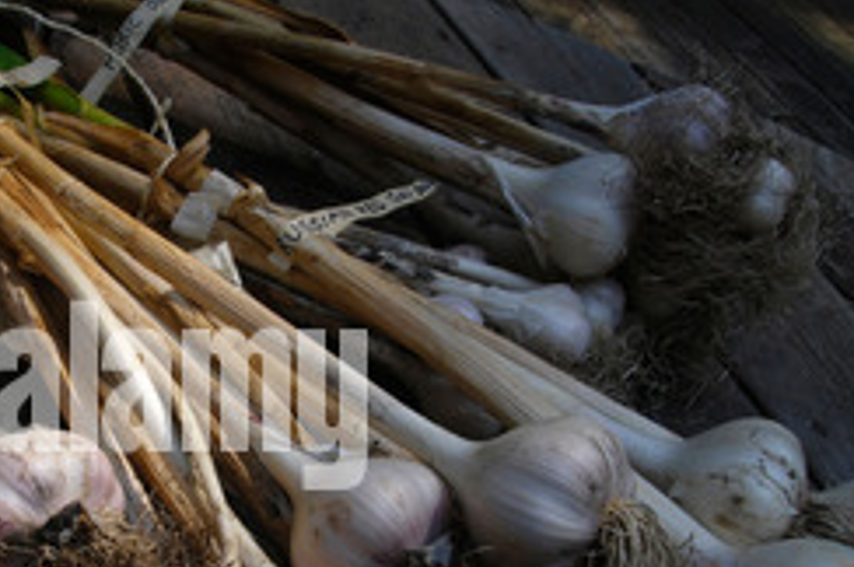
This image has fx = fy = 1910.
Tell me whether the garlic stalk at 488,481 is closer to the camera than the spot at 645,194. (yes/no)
Yes
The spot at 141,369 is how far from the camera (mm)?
674
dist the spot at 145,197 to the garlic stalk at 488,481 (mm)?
223
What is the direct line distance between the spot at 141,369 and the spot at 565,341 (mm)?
179
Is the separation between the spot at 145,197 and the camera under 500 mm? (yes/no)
No
